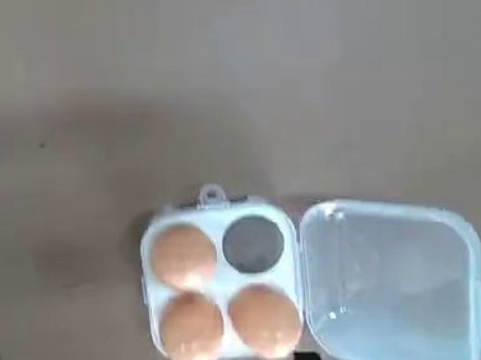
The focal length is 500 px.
### Someone sees this photo directly on a screen. Which half, left or right, should they look at to find the lid? Return JSON.
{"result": "right"}

### On a mirror-reversed display of this view, which side of the egg at pixel column 263, row 314 would the lid show up on, left or right? Return JSON.
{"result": "left"}

